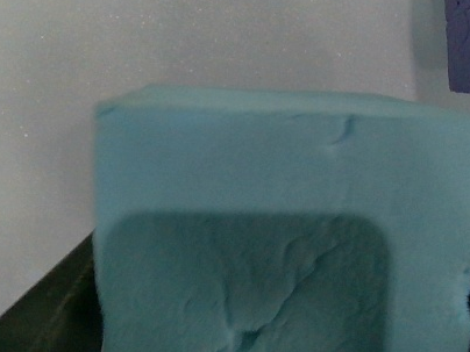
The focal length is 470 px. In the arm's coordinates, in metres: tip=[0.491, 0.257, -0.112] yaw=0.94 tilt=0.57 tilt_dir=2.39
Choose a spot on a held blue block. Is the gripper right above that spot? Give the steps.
Held blue block: at (303, 261)
Where the gripper would land: (252, 242)
Offset right in the picture ≈ 0.002 m
Offset up in the picture ≈ 0.004 m
Picture right, in the arm's axes = (cos(yaw), sin(yaw)) = (cos(0.94), sin(0.94)) = (0.590, 0.808)
Picture up, in the arm's axes = (-sin(yaw), cos(yaw)) = (-0.808, 0.590)
Move = offset right × picture right + offset up × picture up = 0.002 × (0.590, 0.808) + 0.004 × (-0.808, 0.590) = (-0.002, 0.004) m
New position = tip + move = (0.491, 0.257) + (-0.002, 0.004) = (0.489, 0.261) m
Distance to move = √((-0.002)² + 0.004²) = 0.004 m
Lined up (within 0.02 m)? 0.004 < 0.02, so yes
